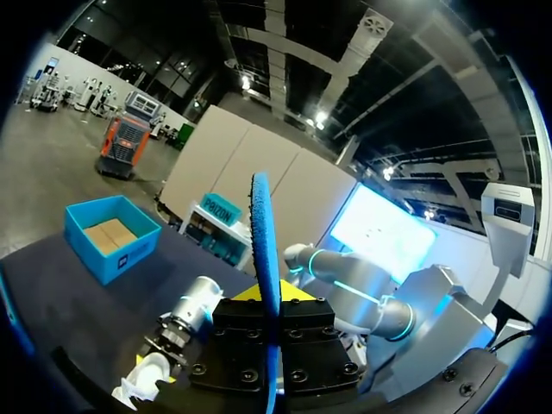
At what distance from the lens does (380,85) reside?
3.007 meters

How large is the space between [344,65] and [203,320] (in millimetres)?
4872

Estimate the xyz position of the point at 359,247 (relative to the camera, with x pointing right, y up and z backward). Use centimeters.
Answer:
(88.6, -37.5, -174.3)

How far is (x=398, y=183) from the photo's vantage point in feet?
19.299

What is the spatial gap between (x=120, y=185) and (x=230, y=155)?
195.7 cm

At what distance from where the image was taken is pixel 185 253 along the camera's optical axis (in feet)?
2.920

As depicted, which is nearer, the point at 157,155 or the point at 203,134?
the point at 203,134

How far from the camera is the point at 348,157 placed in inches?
232.67

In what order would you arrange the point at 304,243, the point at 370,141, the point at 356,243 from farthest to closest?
1. the point at 370,141
2. the point at 304,243
3. the point at 356,243

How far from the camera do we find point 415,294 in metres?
0.379

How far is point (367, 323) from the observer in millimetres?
303

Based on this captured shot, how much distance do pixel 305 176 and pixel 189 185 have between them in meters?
1.650

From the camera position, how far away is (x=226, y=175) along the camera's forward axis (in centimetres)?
235.1

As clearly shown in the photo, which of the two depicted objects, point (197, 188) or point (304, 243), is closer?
point (304, 243)

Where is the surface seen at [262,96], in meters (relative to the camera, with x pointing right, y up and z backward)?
(-0.500, 4.798, -6.508)

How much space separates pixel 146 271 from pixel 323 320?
2.556ft

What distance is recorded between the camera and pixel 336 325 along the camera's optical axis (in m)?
0.313

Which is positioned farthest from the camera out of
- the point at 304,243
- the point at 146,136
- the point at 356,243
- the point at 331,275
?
the point at 146,136

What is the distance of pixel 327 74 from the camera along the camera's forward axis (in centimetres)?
381.0

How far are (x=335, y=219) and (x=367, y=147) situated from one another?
5.231 metres

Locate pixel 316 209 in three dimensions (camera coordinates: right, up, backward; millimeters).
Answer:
(505, 26, -2140)

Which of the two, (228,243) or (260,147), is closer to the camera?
(228,243)

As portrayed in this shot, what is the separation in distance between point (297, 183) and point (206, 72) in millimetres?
7198
